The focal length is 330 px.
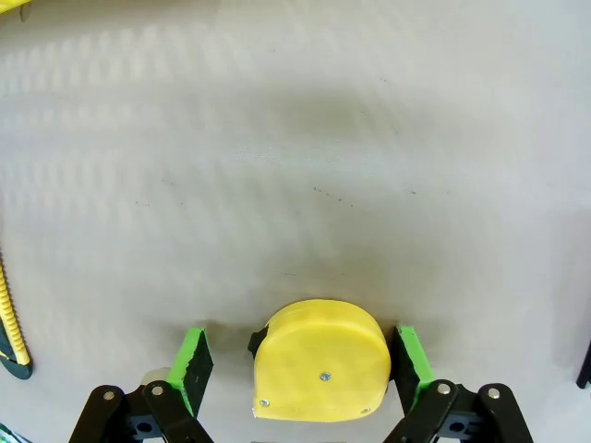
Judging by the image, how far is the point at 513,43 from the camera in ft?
0.35

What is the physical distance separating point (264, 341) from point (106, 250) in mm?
86

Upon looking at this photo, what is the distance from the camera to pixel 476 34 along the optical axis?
0.11 metres

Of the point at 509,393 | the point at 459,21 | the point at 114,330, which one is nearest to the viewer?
the point at 509,393

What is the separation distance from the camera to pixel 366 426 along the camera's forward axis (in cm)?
16.5

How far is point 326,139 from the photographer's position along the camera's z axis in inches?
4.90

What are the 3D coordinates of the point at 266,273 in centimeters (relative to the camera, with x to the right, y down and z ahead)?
(-1.2, 1.8, 14.1)

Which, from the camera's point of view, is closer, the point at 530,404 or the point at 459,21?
the point at 459,21

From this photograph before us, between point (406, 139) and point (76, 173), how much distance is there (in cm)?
14.6

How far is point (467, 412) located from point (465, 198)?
0.279ft

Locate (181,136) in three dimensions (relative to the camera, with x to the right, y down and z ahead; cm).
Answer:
(-4.6, -3.8, 12.6)

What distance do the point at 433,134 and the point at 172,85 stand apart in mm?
106

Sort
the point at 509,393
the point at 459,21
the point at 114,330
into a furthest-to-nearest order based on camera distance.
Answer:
the point at 114,330, the point at 459,21, the point at 509,393

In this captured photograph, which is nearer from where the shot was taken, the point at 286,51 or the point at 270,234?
the point at 286,51

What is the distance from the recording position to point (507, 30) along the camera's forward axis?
0.11 m

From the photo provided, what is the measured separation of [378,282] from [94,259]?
0.439 ft

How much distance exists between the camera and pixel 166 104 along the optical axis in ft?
0.40

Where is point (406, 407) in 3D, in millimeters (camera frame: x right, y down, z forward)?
(40, 63, 104)

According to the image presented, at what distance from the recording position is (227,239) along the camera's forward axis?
0.450ft

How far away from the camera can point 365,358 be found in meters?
0.13

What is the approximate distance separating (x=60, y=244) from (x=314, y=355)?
0.445 ft

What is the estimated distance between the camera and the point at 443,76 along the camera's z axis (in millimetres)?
115

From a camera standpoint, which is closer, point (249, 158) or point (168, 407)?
point (168, 407)
